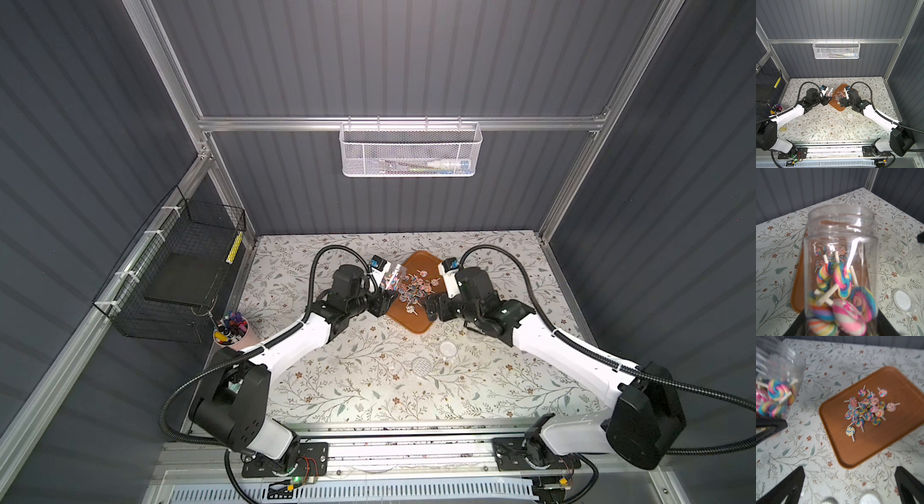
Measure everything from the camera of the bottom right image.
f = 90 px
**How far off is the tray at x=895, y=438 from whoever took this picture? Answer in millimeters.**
256 millimeters

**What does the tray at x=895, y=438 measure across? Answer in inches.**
12.0 inches

